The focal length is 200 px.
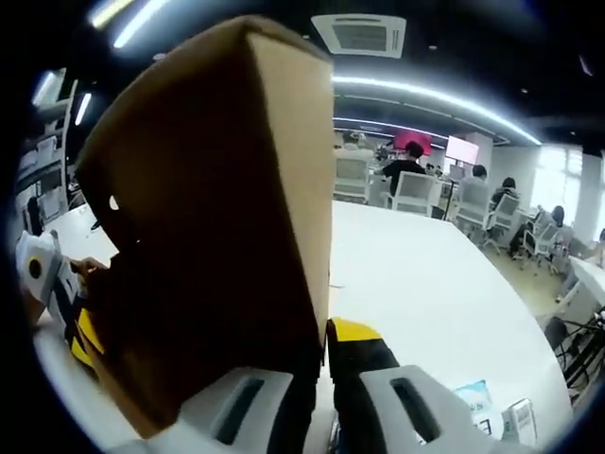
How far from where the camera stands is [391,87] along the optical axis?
2.767 metres

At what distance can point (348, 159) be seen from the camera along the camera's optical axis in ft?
7.489

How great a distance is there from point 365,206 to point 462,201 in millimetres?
2111

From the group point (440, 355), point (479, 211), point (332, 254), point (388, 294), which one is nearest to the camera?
point (440, 355)

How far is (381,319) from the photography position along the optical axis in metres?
0.253

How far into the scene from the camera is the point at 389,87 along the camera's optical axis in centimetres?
277.2

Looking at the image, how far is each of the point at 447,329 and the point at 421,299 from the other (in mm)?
79

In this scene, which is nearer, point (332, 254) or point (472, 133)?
point (332, 254)

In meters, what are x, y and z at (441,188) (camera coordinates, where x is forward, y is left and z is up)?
(3.047, -2.254, 0.757)

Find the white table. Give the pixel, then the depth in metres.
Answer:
(425, 274), 0.366 metres

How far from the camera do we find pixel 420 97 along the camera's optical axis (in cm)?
283.5

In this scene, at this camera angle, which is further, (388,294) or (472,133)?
(472,133)

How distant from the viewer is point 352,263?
0.395m

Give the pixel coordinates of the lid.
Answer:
(217, 218)

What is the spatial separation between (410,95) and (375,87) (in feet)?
2.284

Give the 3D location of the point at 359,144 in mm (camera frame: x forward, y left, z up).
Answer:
(2274, -523, 1072)

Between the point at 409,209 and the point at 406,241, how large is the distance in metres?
1.800

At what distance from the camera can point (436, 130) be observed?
3.635 meters

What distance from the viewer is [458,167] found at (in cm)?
250.7
